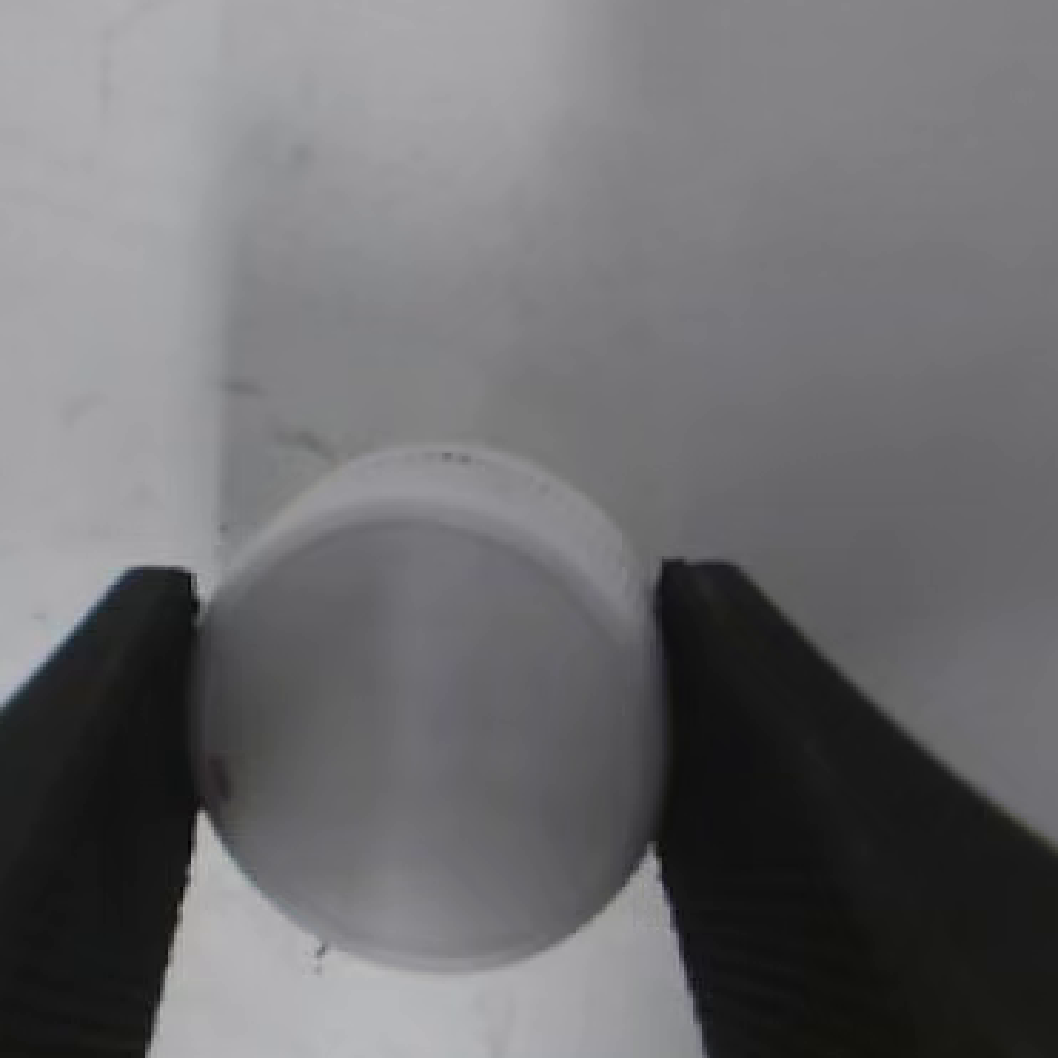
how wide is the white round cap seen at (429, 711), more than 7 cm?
No.
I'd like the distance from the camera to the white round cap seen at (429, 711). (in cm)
10.7 cm.
